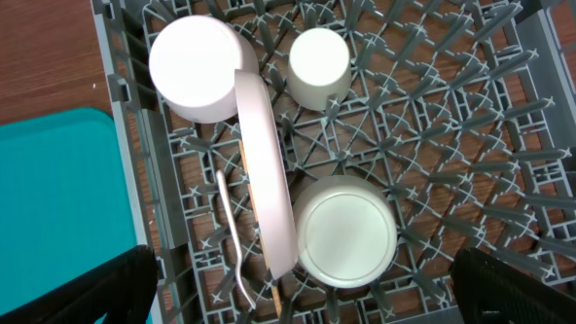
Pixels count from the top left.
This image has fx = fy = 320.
### How far must I push the gripper forward so the fingertips line up with the rack at pixel 483,100?
0.293 m

### Determine the left-right offset of the rack at pixel 483,100 from the fingertips.
0.210 m right

